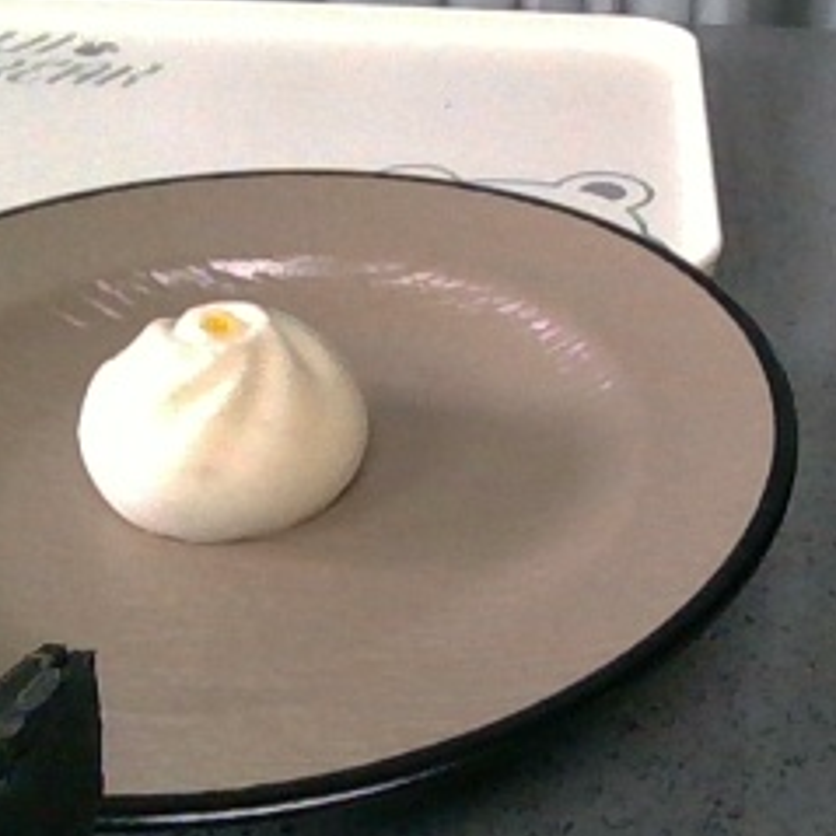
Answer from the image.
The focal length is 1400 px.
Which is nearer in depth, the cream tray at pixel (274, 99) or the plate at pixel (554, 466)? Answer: plate
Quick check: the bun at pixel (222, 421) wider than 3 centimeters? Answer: Yep
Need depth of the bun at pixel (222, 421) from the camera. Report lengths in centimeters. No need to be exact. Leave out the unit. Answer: 27
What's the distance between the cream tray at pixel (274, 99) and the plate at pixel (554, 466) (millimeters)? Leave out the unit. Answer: 333
